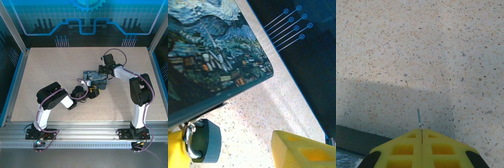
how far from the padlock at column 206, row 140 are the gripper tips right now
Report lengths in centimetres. 1.7 centimetres
